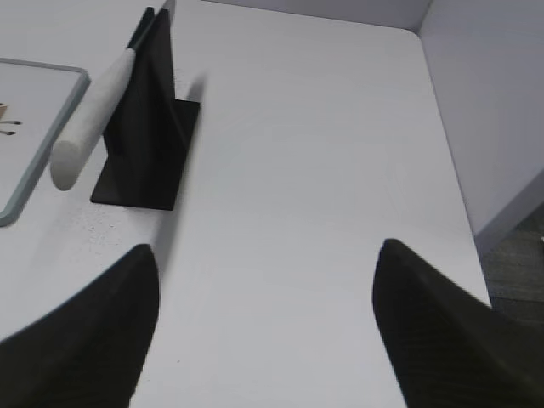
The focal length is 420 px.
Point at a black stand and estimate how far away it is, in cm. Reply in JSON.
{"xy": [148, 135], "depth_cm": 39.0}
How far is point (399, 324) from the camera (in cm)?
10.1
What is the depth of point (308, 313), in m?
0.357
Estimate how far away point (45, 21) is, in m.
0.560
